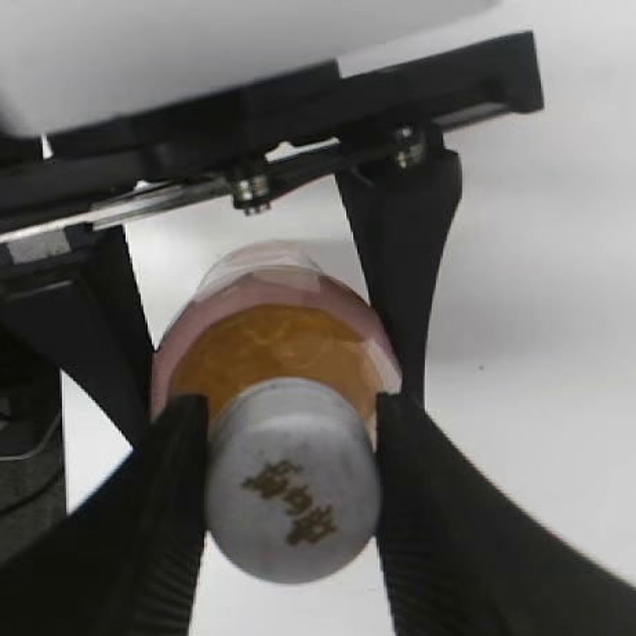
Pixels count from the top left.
From the lens, the cap near (291, 501) is about 0.107 meters away.
